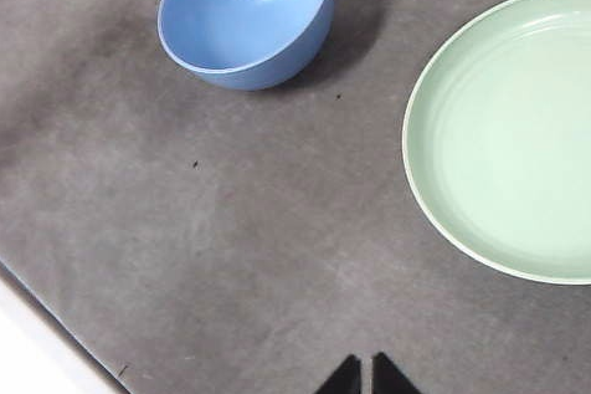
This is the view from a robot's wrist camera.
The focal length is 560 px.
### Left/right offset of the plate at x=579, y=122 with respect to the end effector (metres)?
right by 0.135 metres

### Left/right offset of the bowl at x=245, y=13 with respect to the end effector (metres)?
left by 0.097 metres

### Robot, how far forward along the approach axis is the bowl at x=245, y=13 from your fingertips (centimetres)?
39.2 centimetres

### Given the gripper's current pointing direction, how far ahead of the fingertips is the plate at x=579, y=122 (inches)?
9.9 inches

